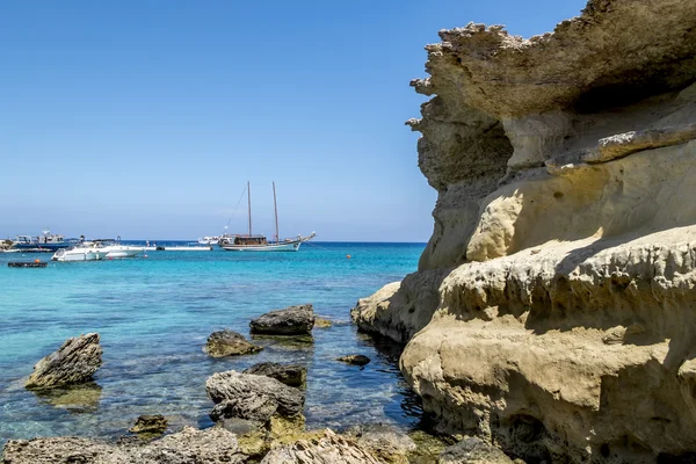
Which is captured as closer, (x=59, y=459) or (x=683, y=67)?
(x=59, y=459)

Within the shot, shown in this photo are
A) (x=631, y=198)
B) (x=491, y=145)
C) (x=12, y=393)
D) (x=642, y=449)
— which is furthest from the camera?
(x=491, y=145)

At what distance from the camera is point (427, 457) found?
29.8ft

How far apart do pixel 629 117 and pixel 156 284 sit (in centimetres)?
3823

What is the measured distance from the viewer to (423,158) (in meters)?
18.0

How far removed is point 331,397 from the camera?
12.8 metres

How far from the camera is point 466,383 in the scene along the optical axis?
9312 millimetres

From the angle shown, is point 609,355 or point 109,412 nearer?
point 609,355

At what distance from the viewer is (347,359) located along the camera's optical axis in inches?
648

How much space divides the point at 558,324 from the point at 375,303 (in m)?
14.3

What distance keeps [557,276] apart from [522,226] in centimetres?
268

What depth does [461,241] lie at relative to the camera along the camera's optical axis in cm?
1535

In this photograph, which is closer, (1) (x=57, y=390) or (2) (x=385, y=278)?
(1) (x=57, y=390)

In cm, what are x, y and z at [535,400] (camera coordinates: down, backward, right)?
(238, -826, 264)

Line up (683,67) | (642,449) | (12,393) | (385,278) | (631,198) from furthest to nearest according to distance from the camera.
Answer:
(385,278), (12,393), (683,67), (631,198), (642,449)

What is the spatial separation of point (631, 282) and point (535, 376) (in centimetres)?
188

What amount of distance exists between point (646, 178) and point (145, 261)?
75.4 metres

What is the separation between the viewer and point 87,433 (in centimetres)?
1054

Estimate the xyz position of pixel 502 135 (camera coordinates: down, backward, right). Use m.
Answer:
(-2.62, -15.83, 4.19)

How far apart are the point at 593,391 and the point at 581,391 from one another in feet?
0.51

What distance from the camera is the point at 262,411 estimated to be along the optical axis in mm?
10805

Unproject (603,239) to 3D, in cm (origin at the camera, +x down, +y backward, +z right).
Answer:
(12, -907, 396)

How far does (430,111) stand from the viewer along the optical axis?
16.9 m
